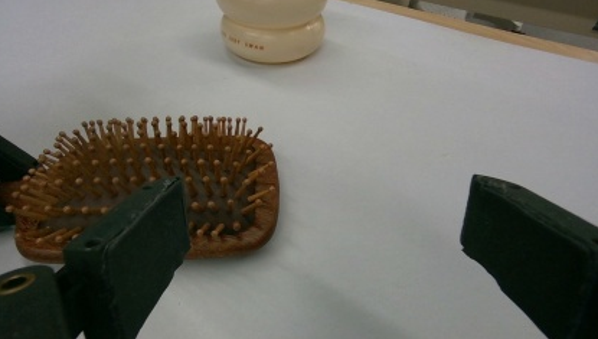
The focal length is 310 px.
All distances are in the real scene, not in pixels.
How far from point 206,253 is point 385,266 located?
0.090 metres

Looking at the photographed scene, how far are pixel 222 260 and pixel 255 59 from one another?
19.9 cm

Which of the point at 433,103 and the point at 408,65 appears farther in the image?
the point at 408,65

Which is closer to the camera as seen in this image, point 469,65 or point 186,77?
point 186,77

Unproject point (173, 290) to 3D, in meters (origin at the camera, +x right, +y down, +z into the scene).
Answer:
(-0.060, 0.058, 0.147)

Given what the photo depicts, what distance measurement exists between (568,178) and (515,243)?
18.0 cm

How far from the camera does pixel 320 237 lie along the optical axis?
17.0cm

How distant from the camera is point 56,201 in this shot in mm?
162

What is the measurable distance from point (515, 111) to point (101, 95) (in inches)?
13.43

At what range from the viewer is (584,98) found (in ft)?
0.896

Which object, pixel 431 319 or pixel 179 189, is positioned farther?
pixel 431 319

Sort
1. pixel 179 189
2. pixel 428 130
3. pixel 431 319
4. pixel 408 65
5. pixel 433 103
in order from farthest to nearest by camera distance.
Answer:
pixel 408 65, pixel 433 103, pixel 428 130, pixel 431 319, pixel 179 189

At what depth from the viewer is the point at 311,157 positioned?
213 mm

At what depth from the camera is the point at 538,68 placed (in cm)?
30.8

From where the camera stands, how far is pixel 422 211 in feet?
0.605

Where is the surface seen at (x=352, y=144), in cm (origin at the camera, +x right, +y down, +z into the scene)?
(3.8, -1.7, 22.3)

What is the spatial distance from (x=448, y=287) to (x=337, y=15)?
343 millimetres

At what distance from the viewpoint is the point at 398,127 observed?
23.8 cm

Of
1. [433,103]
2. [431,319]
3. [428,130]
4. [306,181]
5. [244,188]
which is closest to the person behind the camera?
[431,319]

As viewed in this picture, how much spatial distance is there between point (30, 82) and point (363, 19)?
0.348 m

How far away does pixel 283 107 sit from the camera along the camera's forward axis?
25.1 cm

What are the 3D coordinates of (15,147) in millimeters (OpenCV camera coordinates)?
(-157, -12, 171)

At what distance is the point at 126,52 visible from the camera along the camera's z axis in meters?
0.307
